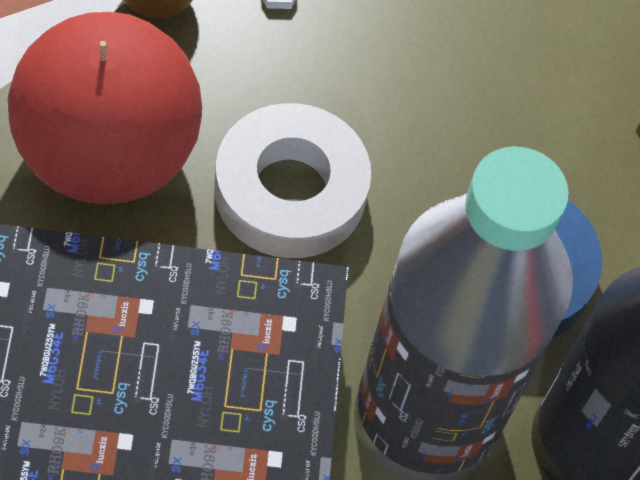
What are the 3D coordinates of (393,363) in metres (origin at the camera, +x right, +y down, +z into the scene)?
(0.026, 0.044, 0.578)

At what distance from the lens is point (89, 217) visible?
2.273 feet

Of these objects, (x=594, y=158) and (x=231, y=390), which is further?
(x=594, y=158)

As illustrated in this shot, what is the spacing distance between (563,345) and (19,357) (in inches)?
9.00

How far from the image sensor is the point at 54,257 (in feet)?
2.120

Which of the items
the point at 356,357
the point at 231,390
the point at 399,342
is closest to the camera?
the point at 399,342

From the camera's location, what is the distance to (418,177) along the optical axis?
71.8 centimetres

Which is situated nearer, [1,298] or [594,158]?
[1,298]

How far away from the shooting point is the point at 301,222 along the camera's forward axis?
26.76 inches

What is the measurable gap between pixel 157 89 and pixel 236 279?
8.3 centimetres

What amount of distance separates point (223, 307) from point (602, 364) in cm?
15.8

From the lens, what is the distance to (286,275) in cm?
65.2

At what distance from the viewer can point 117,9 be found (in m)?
0.745

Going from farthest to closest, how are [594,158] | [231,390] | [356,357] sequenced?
[594,158]
[356,357]
[231,390]

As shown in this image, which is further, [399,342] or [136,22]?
[136,22]

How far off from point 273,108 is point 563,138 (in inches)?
5.33

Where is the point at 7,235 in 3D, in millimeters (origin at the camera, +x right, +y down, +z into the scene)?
(-126, -2, 649)

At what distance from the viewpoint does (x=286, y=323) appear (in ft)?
2.107

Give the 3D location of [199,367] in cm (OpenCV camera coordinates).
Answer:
(-4.7, 5.0, 63.0)

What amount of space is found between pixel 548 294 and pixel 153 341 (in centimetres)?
17.7

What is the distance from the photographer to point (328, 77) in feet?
2.422

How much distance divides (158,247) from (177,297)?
0.94 inches

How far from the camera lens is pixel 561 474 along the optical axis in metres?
0.645
